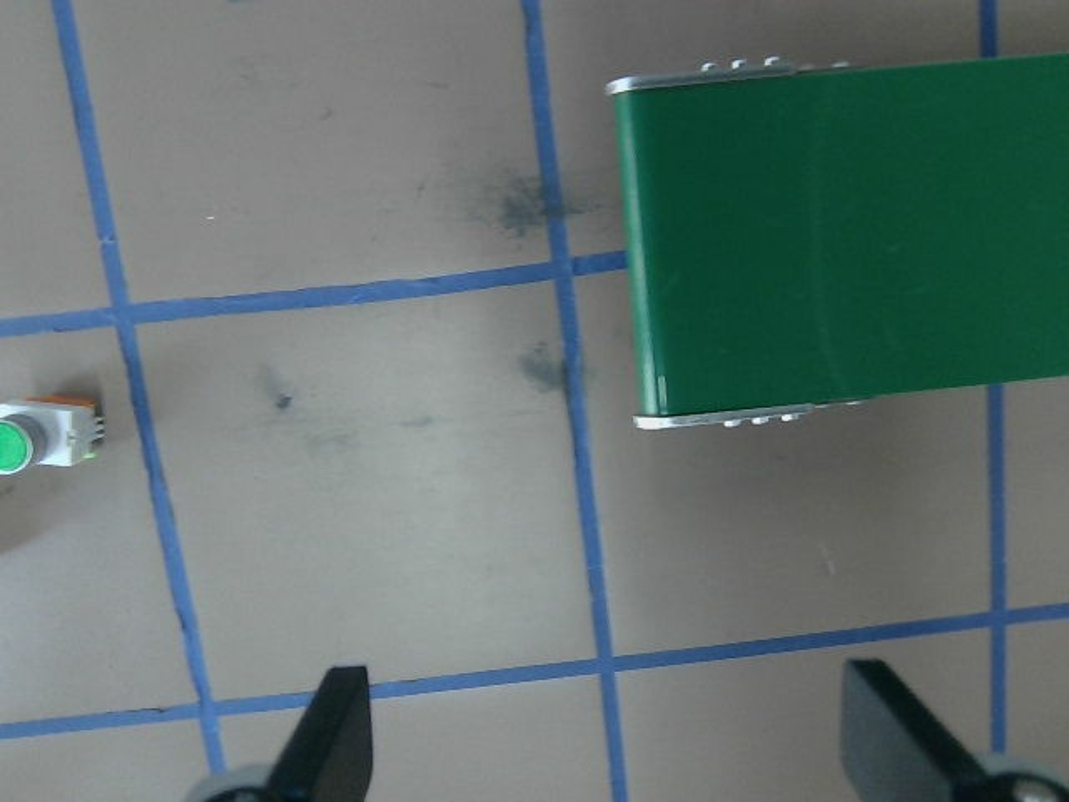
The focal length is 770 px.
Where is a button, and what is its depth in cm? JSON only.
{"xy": [42, 438], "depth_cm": 38.7}
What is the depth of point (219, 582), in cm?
45.0
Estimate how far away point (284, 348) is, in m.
0.429
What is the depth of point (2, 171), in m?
0.409
